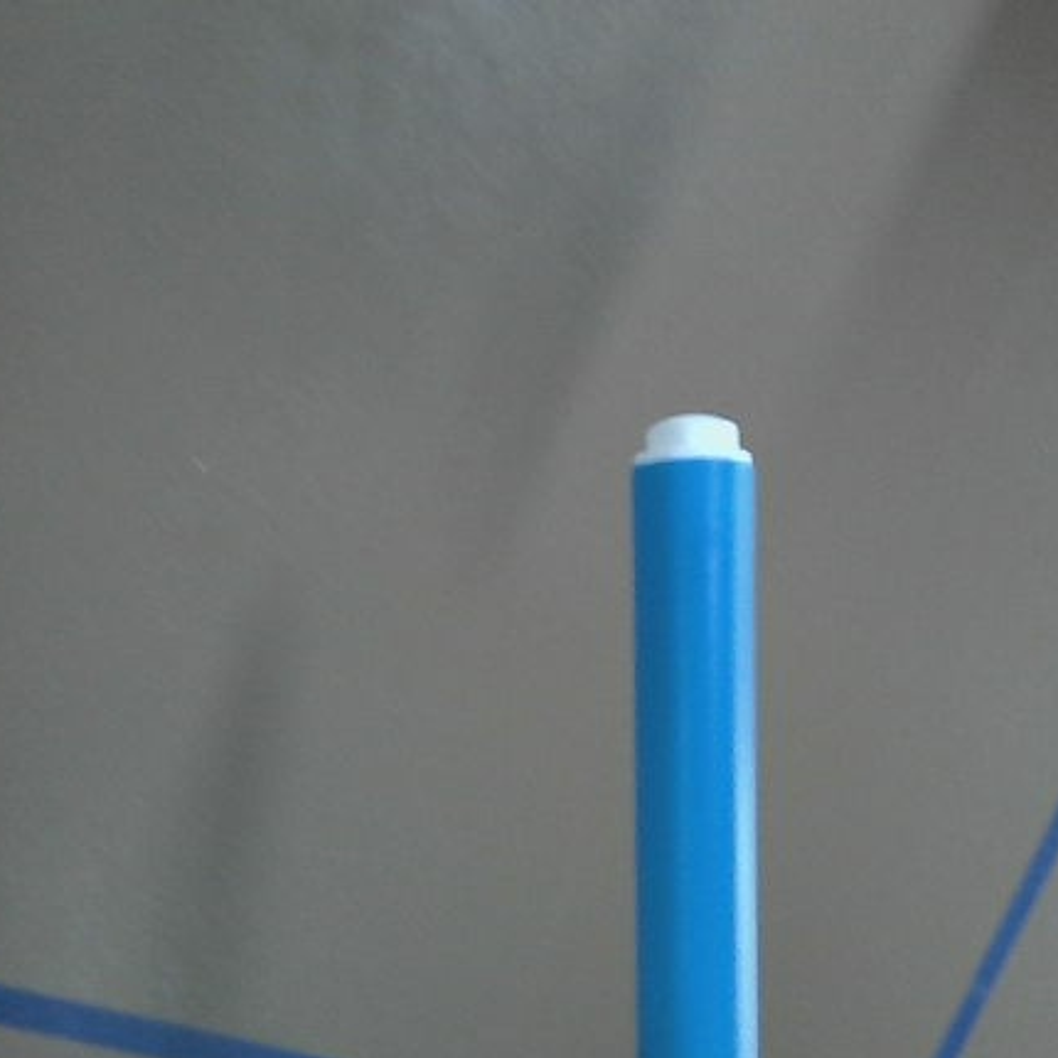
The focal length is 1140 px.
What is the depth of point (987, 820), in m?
0.375
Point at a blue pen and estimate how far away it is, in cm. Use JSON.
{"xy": [690, 468], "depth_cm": 12.8}
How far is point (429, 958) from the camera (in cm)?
31.1
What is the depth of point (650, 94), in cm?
28.7
